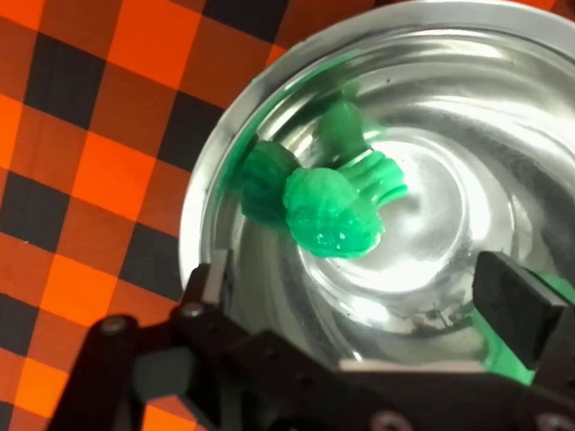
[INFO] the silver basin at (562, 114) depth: 18.6cm.
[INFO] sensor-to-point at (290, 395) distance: 8.1cm.
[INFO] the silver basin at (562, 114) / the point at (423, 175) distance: 6.7cm.
